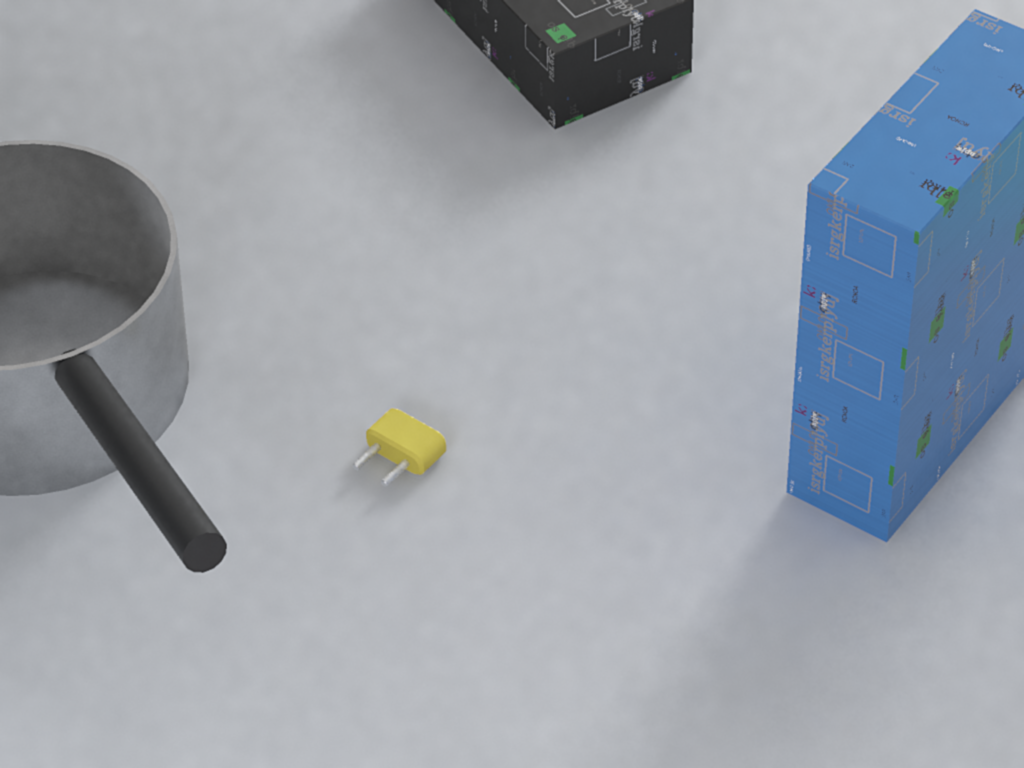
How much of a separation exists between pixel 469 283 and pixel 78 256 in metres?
0.214

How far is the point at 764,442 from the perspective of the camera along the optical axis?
1610mm

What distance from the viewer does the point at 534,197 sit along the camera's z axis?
174.2cm

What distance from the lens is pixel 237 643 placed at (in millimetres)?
1523

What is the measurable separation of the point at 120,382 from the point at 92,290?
140 millimetres

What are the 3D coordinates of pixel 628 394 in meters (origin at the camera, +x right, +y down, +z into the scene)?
(0.061, 0.006, 1.635)

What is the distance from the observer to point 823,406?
4.999ft

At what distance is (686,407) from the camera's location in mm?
1628

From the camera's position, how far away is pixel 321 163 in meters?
1.765

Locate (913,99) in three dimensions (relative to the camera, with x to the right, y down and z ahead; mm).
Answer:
(190, -135, 1469)

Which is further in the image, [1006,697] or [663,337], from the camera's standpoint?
[663,337]

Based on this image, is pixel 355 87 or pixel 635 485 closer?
pixel 635 485

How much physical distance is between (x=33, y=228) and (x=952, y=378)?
50.5 centimetres

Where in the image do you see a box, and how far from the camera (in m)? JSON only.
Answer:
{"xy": [913, 284], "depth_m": 1.429}

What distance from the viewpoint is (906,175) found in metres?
1.433

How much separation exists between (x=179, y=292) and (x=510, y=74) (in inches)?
11.79

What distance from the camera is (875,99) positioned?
179.5cm

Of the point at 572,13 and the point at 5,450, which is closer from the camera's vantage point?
the point at 5,450
